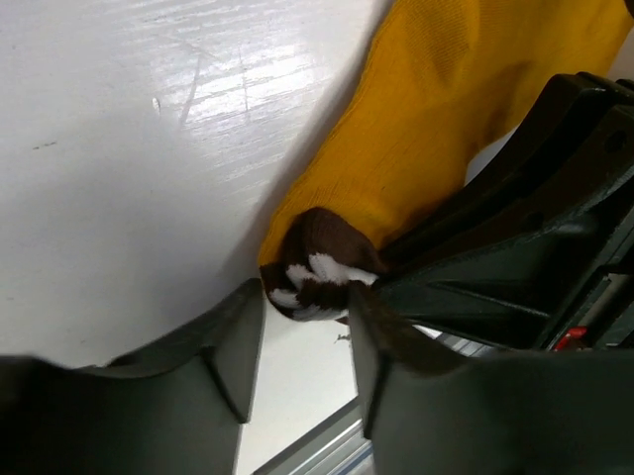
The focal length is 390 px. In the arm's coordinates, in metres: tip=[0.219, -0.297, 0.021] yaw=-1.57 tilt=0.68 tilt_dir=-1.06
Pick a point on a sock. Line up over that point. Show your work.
Sock: at (457, 71)
Going straight down, the gripper lands at: (304, 285)
Offset right in the image ≈ 0.078 m
Offset up in the image ≈ 0.068 m
Image right, in the arm's axes = (cos(yaw), sin(yaw)) = (cos(-1.57), sin(-1.57)) = (0.001, -1.000)
Image up, in the arm's axes = (-sin(yaw), cos(yaw)) = (1.000, 0.001)
Move = offset right × image right + offset up × image up = 0.078 × (0.001, -1.000) + 0.068 × (1.000, 0.001) = (0.068, -0.078) m
New position = tip + move = (0.219, -0.297) + (0.068, -0.078) = (0.287, -0.375) m
Distance to move = √(0.068² + (-0.078)²) = 0.103 m
Already lined up (within 0.02 m)? 0.103 ≥ 0.02, so no
